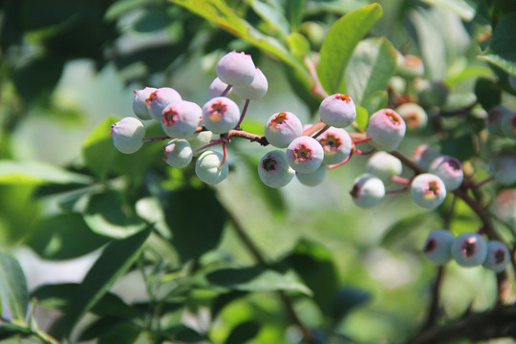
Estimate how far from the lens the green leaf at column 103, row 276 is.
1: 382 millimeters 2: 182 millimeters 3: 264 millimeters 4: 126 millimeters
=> 3: 264 millimeters
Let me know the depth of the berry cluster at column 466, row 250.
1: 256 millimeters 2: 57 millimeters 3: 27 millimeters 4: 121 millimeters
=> 1: 256 millimeters
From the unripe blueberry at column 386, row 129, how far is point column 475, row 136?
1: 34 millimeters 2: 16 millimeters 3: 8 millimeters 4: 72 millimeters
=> 4: 72 millimeters
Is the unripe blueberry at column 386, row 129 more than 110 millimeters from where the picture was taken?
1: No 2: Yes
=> 2: Yes
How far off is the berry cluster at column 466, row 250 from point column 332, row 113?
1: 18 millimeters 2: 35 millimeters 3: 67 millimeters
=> 3: 67 millimeters
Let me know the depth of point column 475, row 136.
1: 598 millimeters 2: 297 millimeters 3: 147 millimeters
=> 2: 297 millimeters
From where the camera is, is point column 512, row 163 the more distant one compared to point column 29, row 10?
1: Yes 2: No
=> 2: No
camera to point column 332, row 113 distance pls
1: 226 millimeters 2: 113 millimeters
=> 1: 226 millimeters
